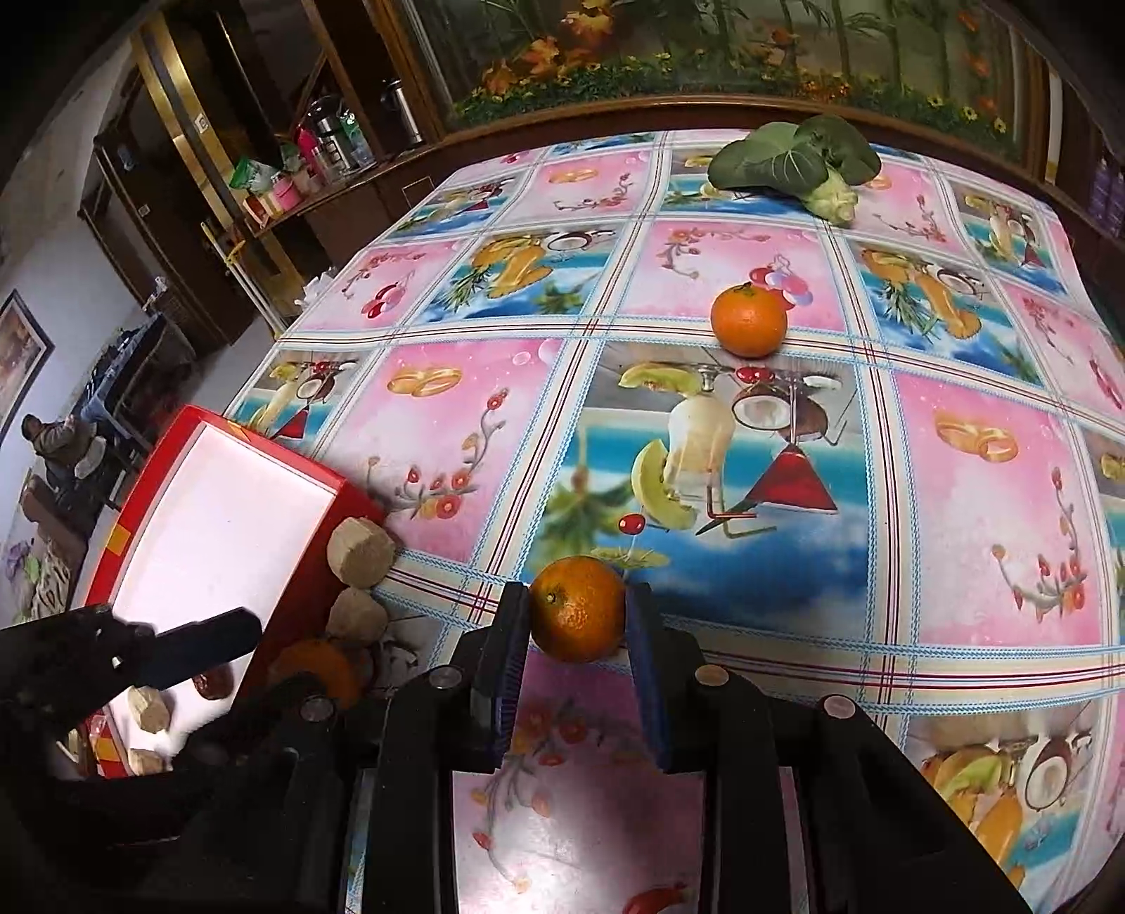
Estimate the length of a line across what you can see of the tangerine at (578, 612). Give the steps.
Physical span ≈ 3.2 cm
Edge pixels: (575, 556), (582, 663)
Apparent span = √((582 − 575)² + (663 − 556)²) = 107 px
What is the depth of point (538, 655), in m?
0.135
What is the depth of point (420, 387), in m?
0.230
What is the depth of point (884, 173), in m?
0.261
